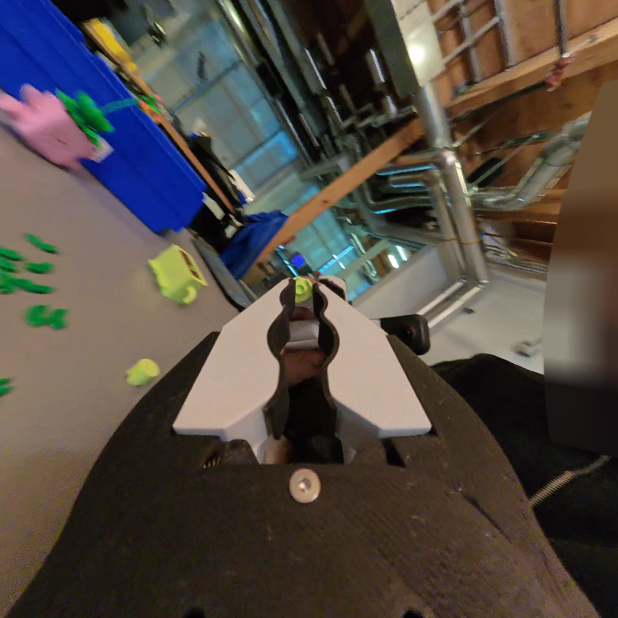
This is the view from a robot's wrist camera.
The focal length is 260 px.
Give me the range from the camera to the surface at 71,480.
approx. 12.0 centimeters
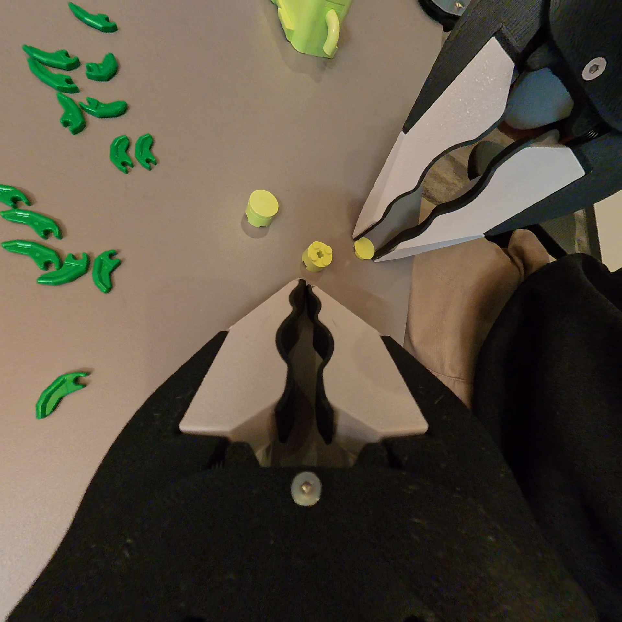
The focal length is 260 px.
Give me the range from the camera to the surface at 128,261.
approx. 11.9 centimeters
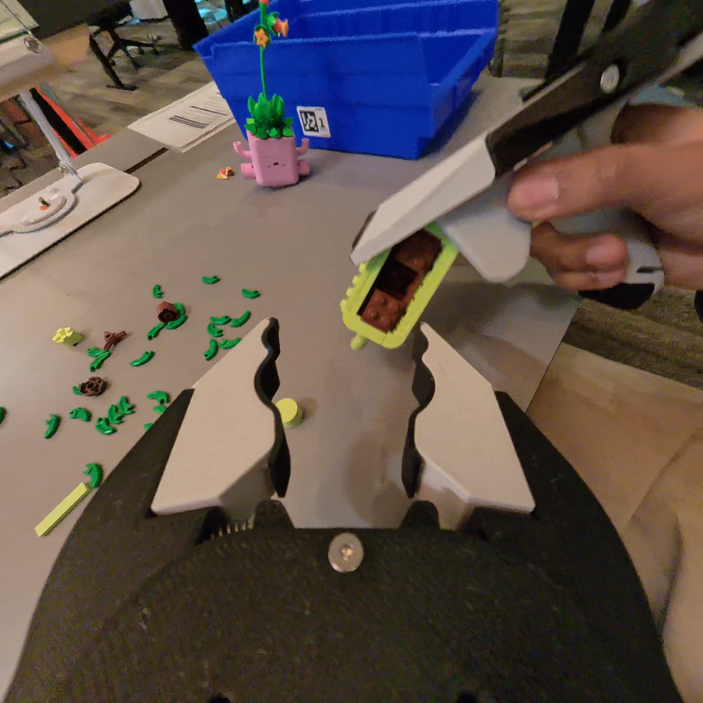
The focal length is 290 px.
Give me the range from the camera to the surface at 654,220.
approx. 12.2 centimeters
